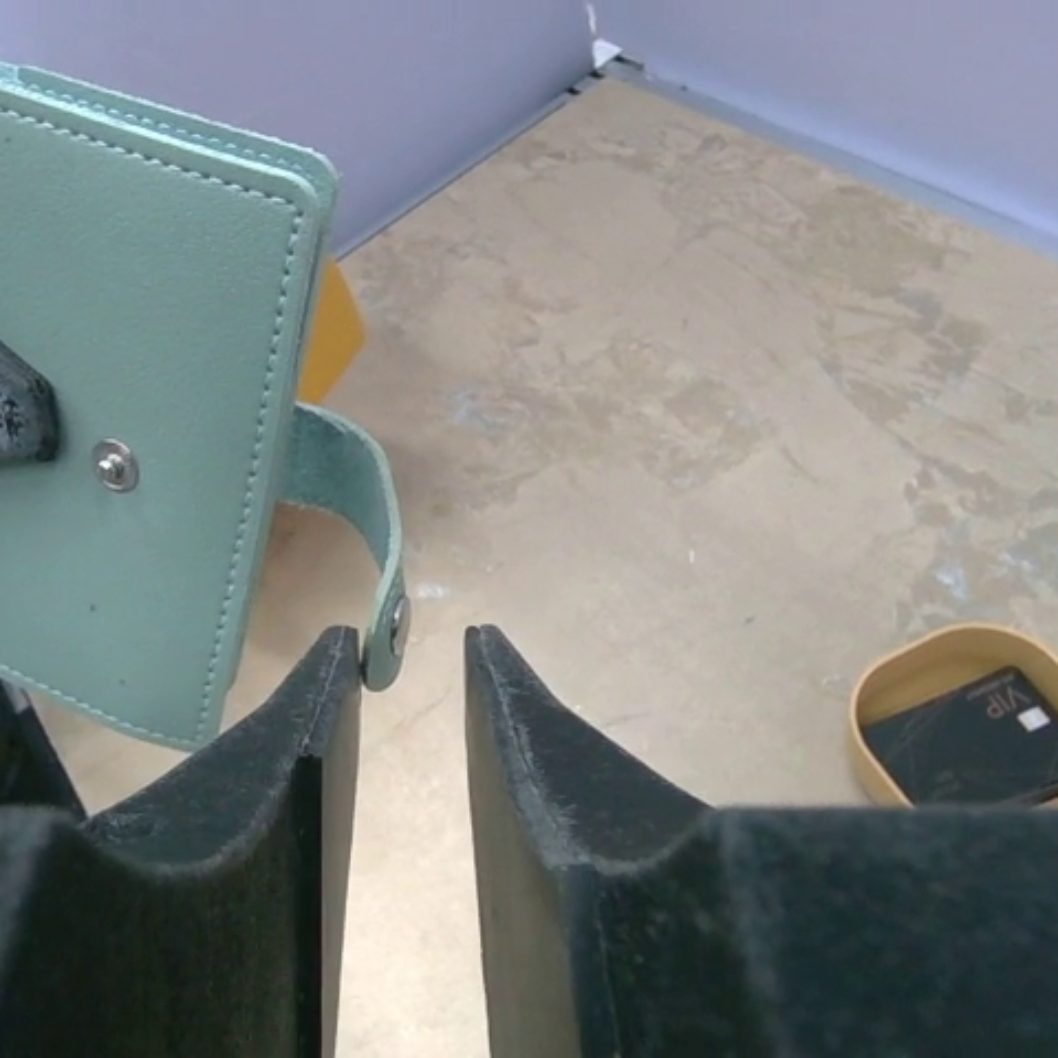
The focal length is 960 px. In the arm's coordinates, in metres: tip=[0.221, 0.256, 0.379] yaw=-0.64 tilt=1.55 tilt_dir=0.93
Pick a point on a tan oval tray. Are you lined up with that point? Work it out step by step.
Tan oval tray: at (964, 651)
Going straight down, the gripper lands at: (633, 1049)
Offset right in the picture: about 0.186 m
Offset up in the picture: about 0.159 m
Picture right, in the arm's axes = (cos(yaw), sin(yaw)) = (cos(-0.64), sin(-0.64)) = (0.802, -0.597)
Picture up, in the arm's axes = (-sin(yaw), cos(yaw)) = (0.597, 0.802)
Move = offset right * picture right + offset up * picture up = 0.186 * (0.802, -0.597) + 0.159 * (0.597, 0.802) = (0.244, 0.016) m
Goal = tip + move = (0.221, 0.256) + (0.244, 0.016) = (0.465, 0.272) m
Distance to move = sqrt(0.244^2 + 0.016^2) = 0.245 m
Lined up (within 0.02 m)? 0.245 >= 0.02, so no
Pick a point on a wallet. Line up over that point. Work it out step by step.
Wallet: at (113, 221)
Going straight down, the gripper lands at: (633, 1049)
Offset right in the picture: about -0.029 m
Offset up in the picture: about 0.043 m
Picture right, in the arm's axes = (cos(yaw), sin(yaw)) = (cos(-0.64), sin(-0.64)) = (0.802, -0.597)
Picture up, in the arm's axes = (-sin(yaw), cos(yaw)) = (0.597, 0.802)
Move = offset right * picture right + offset up * picture up = -0.029 * (0.802, -0.597) + 0.043 * (0.597, 0.802) = (0.002, 0.052) m
Goal = tip + move = (0.221, 0.256) + (0.002, 0.052) = (0.223, 0.308) m
Distance to move = sqrt(0.002^2 + 0.052^2) = 0.052 m
Lined up before moving (within 0.02 m)? 0.052 >= 0.02, so no
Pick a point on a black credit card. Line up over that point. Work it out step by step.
Black credit card: at (984, 748)
Going straight down, the gripper lands at: (633, 1049)
Offset right in the picture: about 0.180 m
Offset up in the picture: about 0.113 m
Picture right, in the arm's axes = (cos(yaw), sin(yaw)) = (cos(-0.64), sin(-0.64)) = (0.802, -0.597)
Picture up, in the arm's axes = (-sin(yaw), cos(yaw)) = (0.597, 0.802)
Move = offset right * picture right + offset up * picture up = 0.180 * (0.802, -0.597) + 0.113 * (0.597, 0.802) = (0.212, -0.017) m
Goal = tip + move = (0.221, 0.256) + (0.212, -0.017) = (0.433, 0.239) m
Distance to move = sqrt(0.212^2 + (-0.017)^2) = 0.213 m
Lined up before moving (within 0.02 m)? 0.213 >= 0.02, so no
